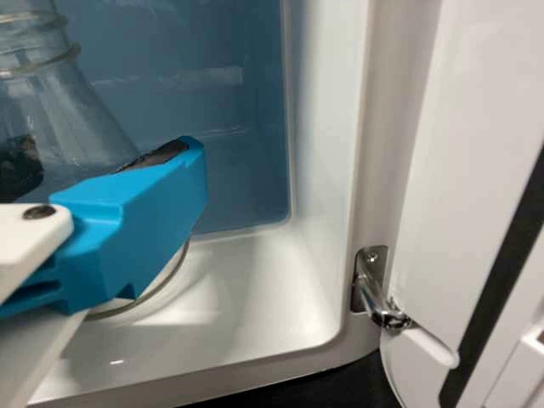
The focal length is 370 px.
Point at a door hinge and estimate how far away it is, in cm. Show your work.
Position in the image: (369, 297)
Opposite edges: (360, 250), (386, 328)
Span in pixels = √((386 - 360)² + (328 - 250)²) = 82 px
Real span ≈ 2.8 cm
Depth = focal length · real span / span in pixels = 370 · 2.8 / 82 = 12.6 cm
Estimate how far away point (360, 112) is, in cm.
10.4
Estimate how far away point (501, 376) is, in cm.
10.2
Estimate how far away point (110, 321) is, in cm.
17.7
